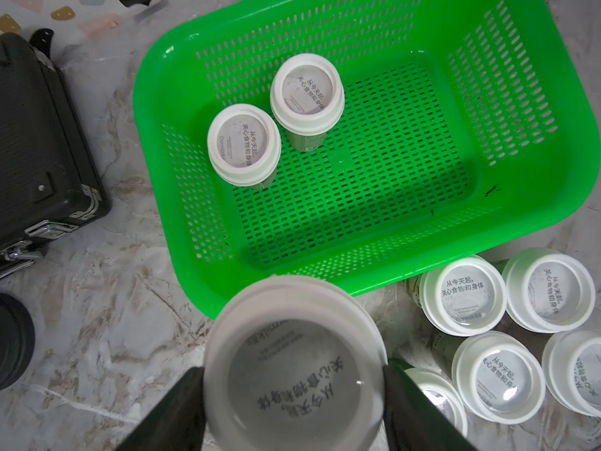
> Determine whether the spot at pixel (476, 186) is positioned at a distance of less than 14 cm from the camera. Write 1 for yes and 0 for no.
0
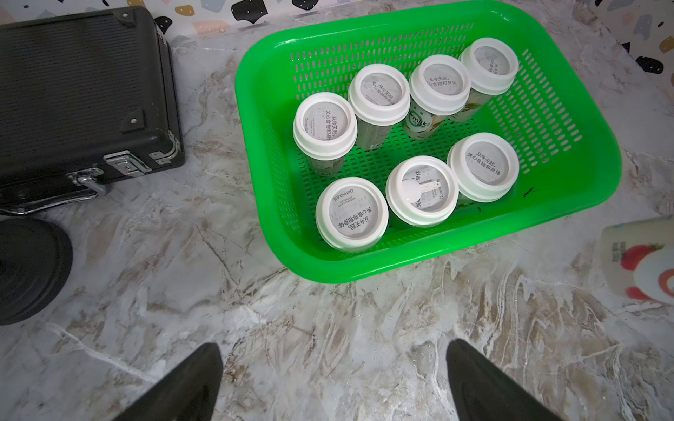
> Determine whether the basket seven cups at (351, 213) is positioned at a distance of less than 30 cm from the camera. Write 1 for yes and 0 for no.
1
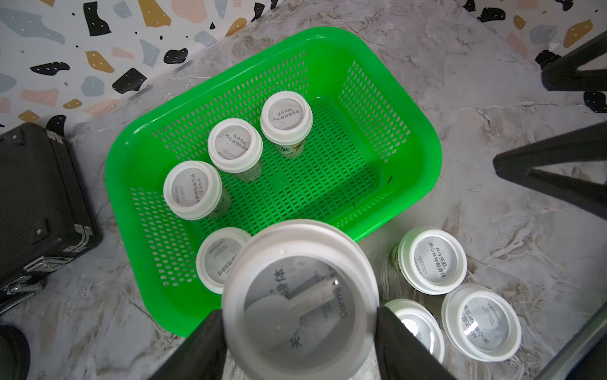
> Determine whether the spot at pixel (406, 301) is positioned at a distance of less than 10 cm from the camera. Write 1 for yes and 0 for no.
0
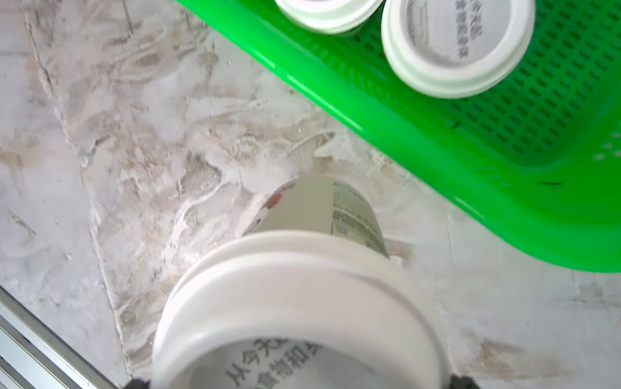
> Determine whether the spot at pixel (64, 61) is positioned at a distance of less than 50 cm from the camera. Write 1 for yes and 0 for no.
1
